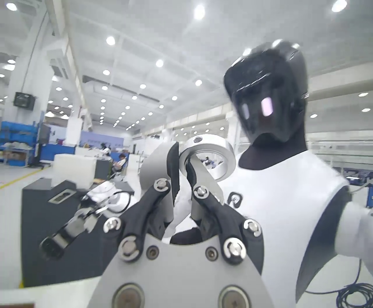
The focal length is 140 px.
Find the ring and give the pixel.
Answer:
(217, 158)

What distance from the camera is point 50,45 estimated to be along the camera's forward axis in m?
4.050

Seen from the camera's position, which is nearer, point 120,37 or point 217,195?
point 217,195

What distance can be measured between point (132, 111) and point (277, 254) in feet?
29.638

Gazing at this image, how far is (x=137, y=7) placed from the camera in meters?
3.467

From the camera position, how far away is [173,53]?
15.569 ft

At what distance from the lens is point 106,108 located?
25.354ft

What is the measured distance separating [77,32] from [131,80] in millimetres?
2475

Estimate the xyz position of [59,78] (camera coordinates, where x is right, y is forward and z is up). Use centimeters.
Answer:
(-526.9, 562.1, 330.8)

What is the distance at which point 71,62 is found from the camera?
5032mm

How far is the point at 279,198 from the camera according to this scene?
0.247 m

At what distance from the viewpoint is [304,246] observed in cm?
20.4

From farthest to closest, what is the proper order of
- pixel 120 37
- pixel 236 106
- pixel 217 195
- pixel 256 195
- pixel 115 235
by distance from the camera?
pixel 120 37
pixel 236 106
pixel 256 195
pixel 217 195
pixel 115 235

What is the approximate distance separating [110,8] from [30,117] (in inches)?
170.73

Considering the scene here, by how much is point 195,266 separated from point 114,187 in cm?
53.2

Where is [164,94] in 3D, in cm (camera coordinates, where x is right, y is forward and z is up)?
(-89.9, 704.5, 312.5)

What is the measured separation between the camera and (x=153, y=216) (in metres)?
0.079

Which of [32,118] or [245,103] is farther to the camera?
[32,118]
